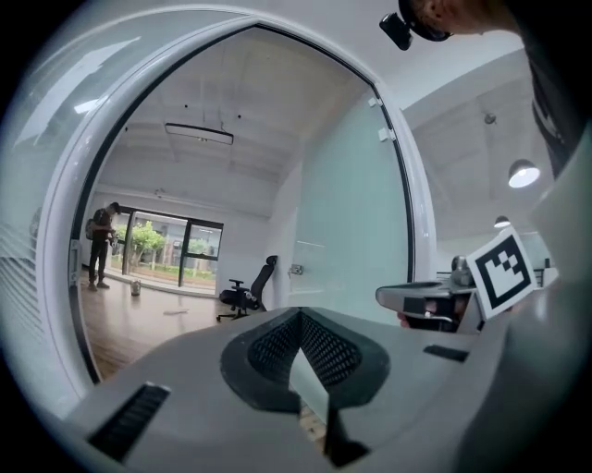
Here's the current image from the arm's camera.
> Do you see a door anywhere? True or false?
True.
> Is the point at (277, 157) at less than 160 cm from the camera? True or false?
False.
